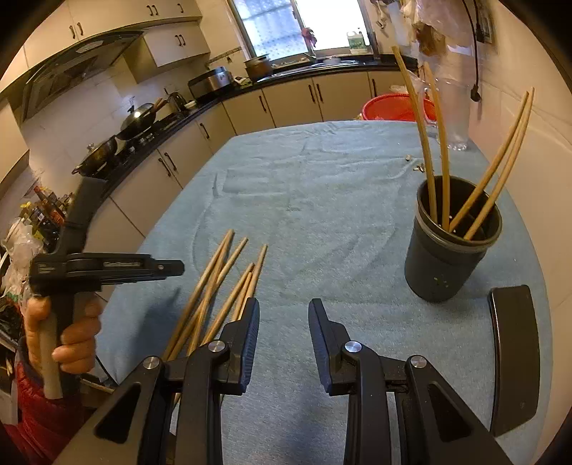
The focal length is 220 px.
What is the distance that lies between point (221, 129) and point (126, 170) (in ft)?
2.82

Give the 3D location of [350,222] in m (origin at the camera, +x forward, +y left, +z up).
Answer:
(0.277, -0.092, 0.033)

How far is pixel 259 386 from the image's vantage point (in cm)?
17.9

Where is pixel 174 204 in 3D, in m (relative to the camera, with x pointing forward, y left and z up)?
(0.454, 0.242, 0.098)

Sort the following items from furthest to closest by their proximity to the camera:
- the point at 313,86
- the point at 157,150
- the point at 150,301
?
the point at 313,86 → the point at 157,150 → the point at 150,301

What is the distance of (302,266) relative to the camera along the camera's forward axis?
257 mm

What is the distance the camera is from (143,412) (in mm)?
43

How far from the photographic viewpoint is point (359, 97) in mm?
1111

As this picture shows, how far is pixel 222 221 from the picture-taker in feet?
1.17

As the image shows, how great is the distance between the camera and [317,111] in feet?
4.23

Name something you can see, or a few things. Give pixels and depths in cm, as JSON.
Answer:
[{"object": "dark holder", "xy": [451, 250], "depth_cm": 12.2}]

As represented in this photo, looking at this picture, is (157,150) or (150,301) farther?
(157,150)

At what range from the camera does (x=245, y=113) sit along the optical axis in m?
1.44

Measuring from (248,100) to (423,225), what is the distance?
5.365 feet

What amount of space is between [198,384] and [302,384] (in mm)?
146

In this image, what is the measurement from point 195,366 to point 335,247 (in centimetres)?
22.2

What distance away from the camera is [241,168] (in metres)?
0.46

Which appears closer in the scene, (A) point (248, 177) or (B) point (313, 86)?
(A) point (248, 177)
